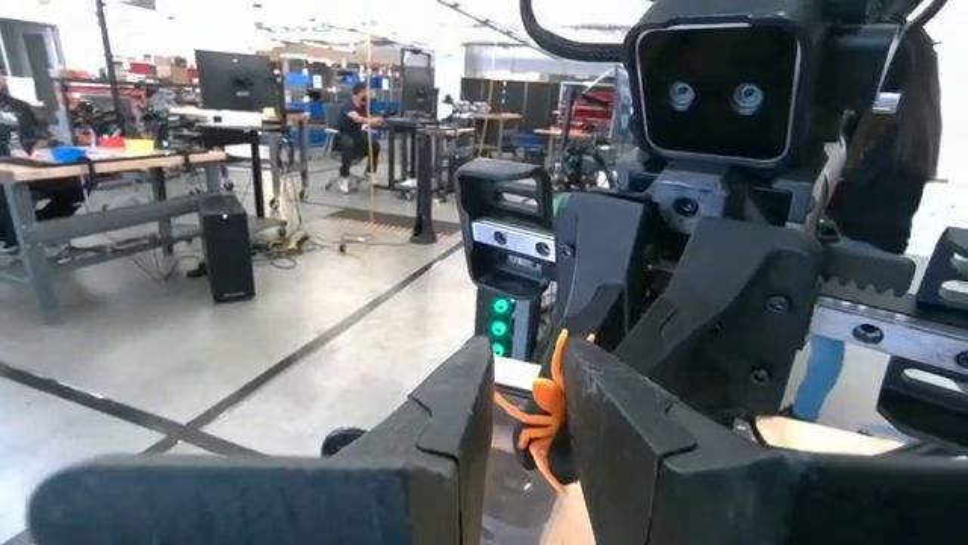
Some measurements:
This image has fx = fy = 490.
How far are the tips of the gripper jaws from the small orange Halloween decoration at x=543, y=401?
0.9cm

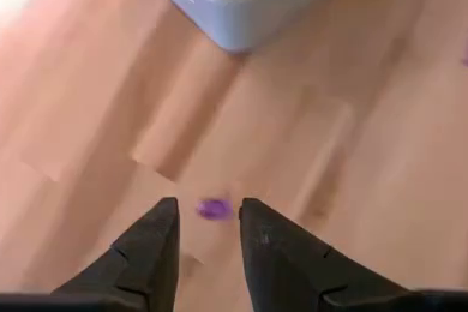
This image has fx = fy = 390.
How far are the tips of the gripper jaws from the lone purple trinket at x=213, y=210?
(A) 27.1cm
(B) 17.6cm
B

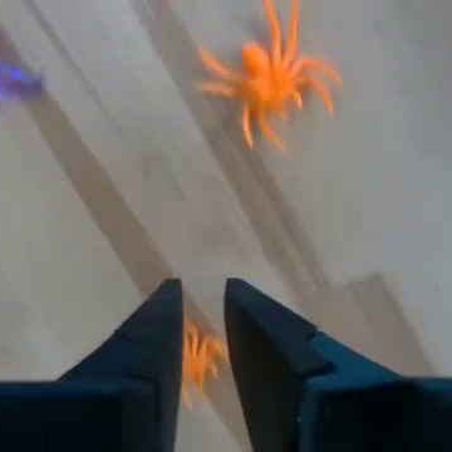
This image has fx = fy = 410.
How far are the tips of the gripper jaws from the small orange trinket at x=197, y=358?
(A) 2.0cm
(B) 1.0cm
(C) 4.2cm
C

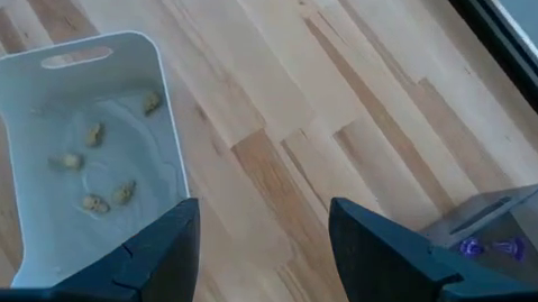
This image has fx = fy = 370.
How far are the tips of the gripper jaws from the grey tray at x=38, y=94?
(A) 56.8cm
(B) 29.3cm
B

